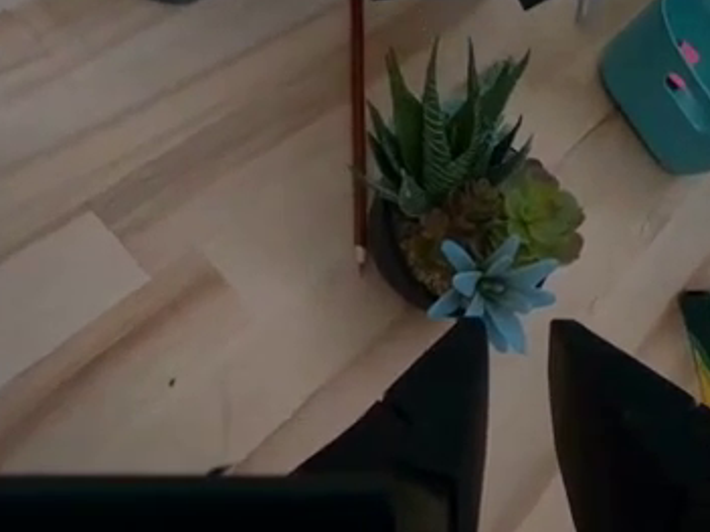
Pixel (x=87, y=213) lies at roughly 321 millimeters from the camera.
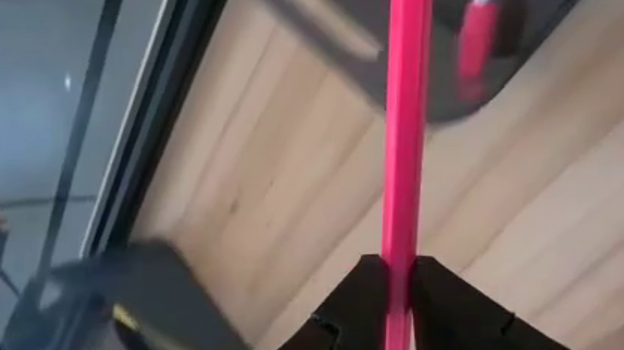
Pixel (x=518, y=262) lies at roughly 218 millimeters from the camera.
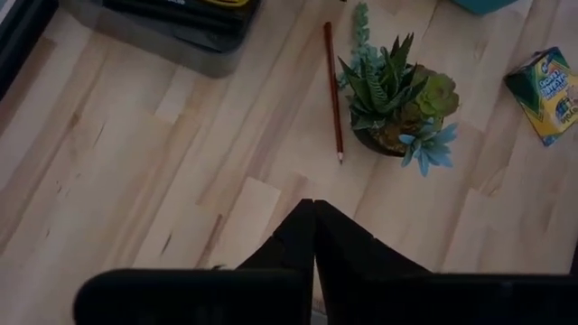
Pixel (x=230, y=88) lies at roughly 330 millimeters from the camera.
